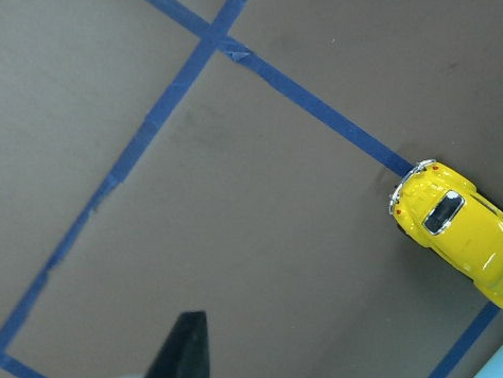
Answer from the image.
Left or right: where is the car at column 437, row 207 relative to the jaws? right
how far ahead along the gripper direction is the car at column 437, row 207 3.4 in
